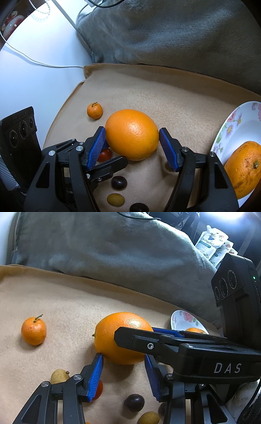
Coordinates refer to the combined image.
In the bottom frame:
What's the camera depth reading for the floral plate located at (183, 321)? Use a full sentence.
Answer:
Seen from the camera, the floral plate located at (183, 321) lies at a depth of 11.0 in.
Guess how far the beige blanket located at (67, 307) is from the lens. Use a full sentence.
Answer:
The beige blanket located at (67, 307) is at a depth of 6.6 in.
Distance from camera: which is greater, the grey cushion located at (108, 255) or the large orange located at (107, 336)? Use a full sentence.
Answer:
Given the grey cushion located at (108, 255) and the large orange located at (107, 336), the farther one from the lens is the grey cushion.
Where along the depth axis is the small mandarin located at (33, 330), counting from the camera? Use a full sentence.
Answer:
Along the camera's viewing axis, the small mandarin located at (33, 330) is 3.8 in out.
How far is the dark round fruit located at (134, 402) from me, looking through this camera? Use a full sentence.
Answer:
The camera sees the dark round fruit located at (134, 402) at a depth of 4.1 in.
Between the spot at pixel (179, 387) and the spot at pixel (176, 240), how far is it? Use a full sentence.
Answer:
The direct distance between the spot at pixel (176, 240) and the spot at pixel (179, 387) works out to 9.7 in.
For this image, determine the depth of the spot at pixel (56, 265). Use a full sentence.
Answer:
The distance from the camera to the spot at pixel (56, 265) is 7.1 in.
